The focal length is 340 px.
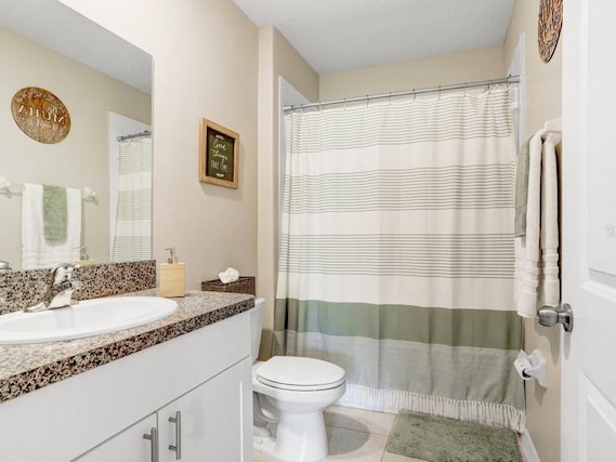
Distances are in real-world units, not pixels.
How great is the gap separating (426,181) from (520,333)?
0.99 meters

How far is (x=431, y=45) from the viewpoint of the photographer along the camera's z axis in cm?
252

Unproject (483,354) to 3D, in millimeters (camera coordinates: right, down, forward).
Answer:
(997, 700, 1894)

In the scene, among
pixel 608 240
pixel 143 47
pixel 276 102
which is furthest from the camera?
pixel 276 102

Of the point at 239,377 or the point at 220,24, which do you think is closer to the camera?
the point at 239,377

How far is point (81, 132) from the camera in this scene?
4.09 feet

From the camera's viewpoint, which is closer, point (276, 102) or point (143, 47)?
point (143, 47)

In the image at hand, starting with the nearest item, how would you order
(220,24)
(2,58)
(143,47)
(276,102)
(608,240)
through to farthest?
(608,240), (2,58), (143,47), (220,24), (276,102)

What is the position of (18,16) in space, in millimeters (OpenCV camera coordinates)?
(-880, -655, 1087)

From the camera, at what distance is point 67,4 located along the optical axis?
1224 millimetres

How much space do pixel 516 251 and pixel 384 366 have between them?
106cm

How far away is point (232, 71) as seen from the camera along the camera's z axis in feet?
6.77

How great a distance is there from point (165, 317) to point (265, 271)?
1.37m

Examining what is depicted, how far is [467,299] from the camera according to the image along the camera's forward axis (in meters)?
1.92

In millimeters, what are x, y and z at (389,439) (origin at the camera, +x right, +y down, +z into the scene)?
(435, 1112, 1801)

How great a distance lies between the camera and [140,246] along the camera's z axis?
4.81ft

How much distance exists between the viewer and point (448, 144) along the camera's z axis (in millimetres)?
1940

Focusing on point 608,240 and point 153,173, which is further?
point 153,173

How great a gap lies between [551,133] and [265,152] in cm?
162

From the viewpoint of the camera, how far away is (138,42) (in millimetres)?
1467

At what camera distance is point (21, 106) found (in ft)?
3.52

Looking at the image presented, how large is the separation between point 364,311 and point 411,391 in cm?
55

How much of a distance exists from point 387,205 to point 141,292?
1.39 meters
